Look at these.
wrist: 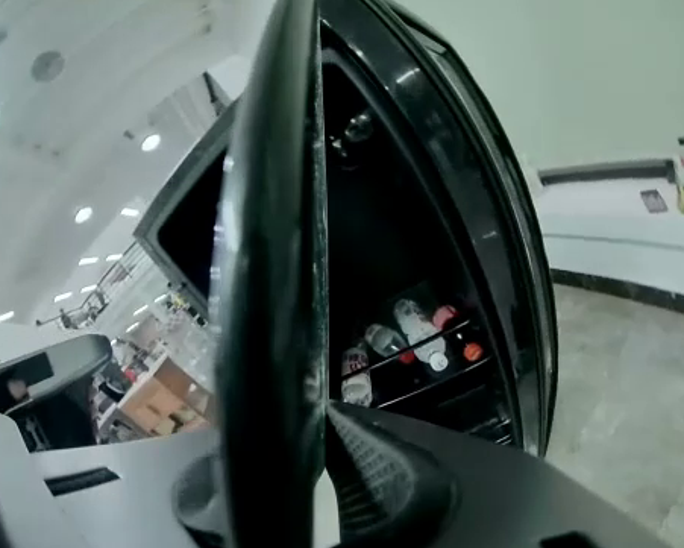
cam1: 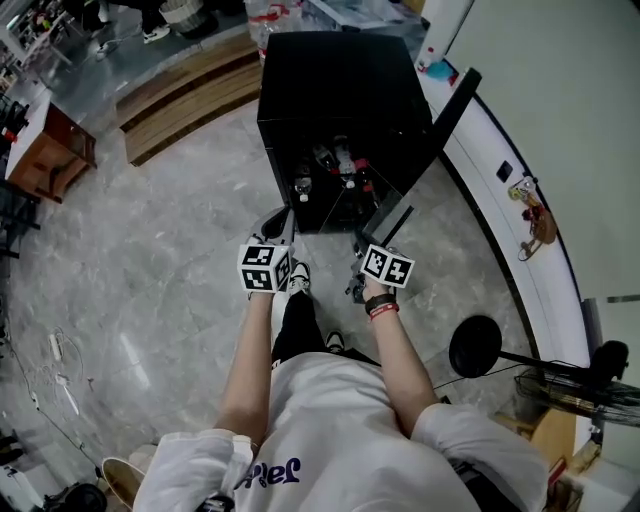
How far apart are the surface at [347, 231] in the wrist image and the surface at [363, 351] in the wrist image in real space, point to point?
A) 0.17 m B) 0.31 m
B
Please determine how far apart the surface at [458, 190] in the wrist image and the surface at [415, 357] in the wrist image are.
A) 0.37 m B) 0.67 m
A
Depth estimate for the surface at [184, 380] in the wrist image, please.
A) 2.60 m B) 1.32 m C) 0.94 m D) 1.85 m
D
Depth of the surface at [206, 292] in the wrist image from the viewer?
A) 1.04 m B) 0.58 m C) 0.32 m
C
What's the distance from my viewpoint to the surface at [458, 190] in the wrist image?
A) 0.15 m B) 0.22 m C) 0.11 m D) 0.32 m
B
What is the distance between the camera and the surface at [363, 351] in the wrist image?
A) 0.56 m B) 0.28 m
A
